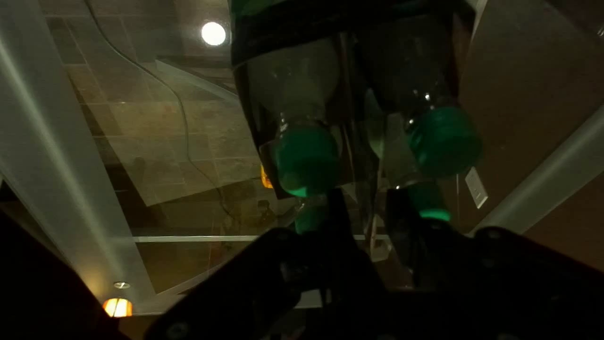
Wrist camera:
**Question:** If you measured from the camera, would point column 59, row 47 or point column 422, row 167 be closer?
**Answer:** The closer one is point column 422, row 167.

**Question:** Say how far point column 301, row 157 is from point column 289, row 85.
**Answer:** ~3.5 centimeters

**Question:** What's the distance from my viewpoint to point column 301, row 157?
**Answer:** 13.8 centimeters or so.

**Question:** How far is point column 98, row 272 from point column 393, row 110?
**Answer:** ~58.8 centimeters

